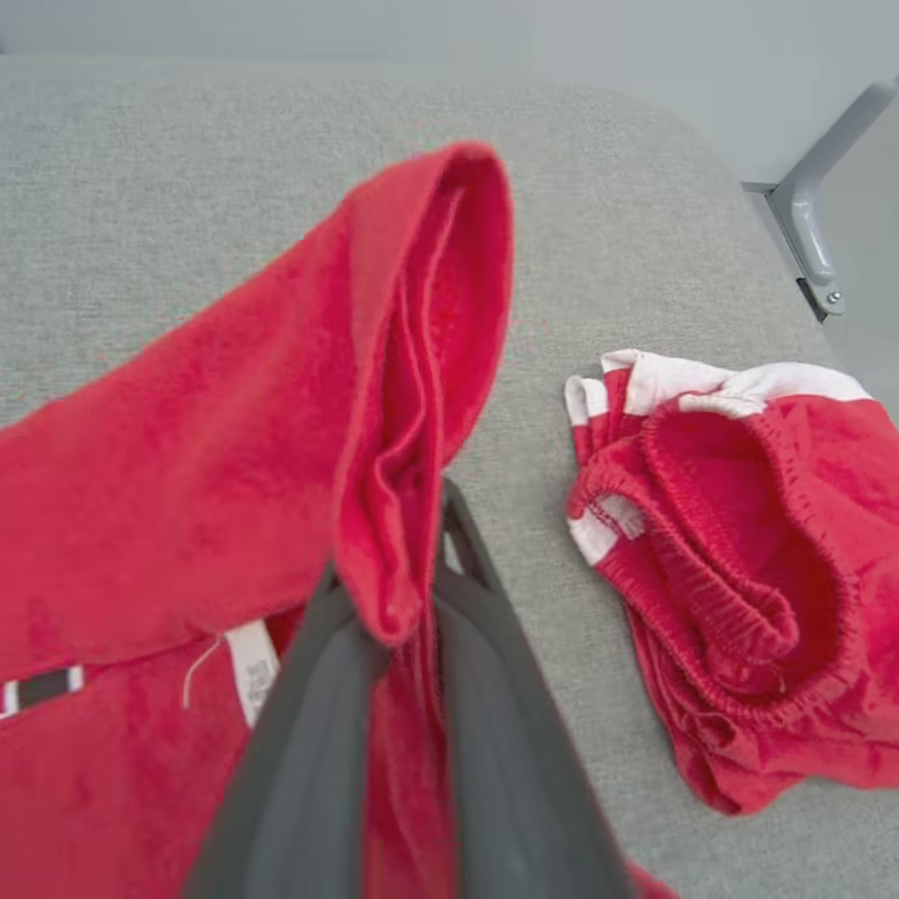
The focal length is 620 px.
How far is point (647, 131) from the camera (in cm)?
35.0
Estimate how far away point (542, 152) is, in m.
0.313
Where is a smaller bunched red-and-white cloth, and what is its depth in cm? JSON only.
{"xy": [783, 573], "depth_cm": 19.4}
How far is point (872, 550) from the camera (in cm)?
20.5
